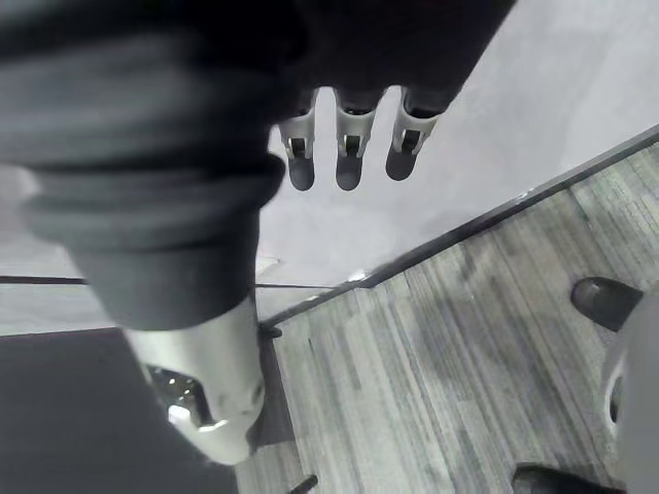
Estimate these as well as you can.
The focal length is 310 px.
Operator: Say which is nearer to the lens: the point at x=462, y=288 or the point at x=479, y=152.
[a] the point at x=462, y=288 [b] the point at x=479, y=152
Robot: b
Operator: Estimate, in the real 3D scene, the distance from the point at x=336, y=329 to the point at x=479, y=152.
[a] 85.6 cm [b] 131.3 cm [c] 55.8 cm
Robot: c
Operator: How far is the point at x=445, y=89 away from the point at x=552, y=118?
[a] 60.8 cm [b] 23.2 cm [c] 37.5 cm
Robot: c
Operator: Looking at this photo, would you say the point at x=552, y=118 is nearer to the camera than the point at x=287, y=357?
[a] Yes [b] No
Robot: a
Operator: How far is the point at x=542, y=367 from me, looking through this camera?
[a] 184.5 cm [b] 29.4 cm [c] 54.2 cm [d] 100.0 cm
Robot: c
